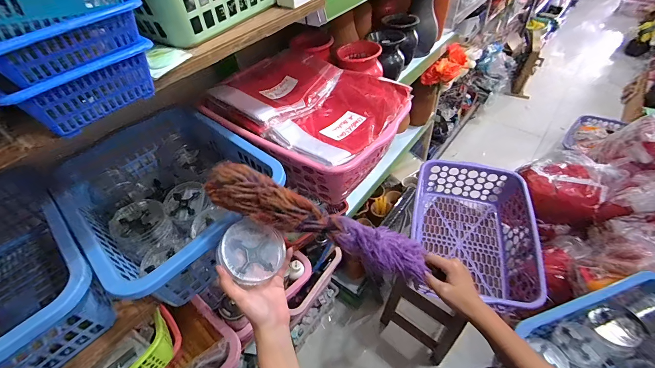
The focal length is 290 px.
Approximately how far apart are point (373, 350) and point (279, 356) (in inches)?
47.98

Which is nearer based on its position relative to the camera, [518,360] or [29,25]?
[29,25]

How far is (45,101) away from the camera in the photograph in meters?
0.251

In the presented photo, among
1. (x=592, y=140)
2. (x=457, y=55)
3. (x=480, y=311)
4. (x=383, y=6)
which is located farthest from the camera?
(x=592, y=140)

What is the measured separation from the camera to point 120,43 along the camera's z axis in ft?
0.905

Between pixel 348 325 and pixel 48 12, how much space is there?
1.529 m

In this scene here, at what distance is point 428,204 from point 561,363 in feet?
1.762

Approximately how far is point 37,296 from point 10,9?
57.8cm

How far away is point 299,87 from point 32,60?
0.541 meters

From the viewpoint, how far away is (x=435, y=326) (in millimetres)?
1315

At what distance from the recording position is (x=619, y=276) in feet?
3.140

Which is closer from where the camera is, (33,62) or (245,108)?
(33,62)

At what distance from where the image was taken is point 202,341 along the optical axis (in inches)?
27.09

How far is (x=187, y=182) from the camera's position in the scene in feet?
2.082

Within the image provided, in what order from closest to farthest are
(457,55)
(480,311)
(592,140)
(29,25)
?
(29,25) < (480,311) < (457,55) < (592,140)

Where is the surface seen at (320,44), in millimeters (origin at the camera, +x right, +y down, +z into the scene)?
(-21, -400, 839)

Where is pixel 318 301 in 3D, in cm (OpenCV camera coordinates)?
(-4.4, 56.6, 141.1)

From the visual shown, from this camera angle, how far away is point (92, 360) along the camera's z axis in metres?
0.485

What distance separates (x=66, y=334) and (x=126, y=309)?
82 mm

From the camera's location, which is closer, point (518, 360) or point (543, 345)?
point (518, 360)

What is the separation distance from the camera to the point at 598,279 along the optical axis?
1.006 metres

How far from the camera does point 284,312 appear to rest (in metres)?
0.416

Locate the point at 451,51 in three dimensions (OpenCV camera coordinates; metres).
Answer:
(0.510, -0.546, 1.210)
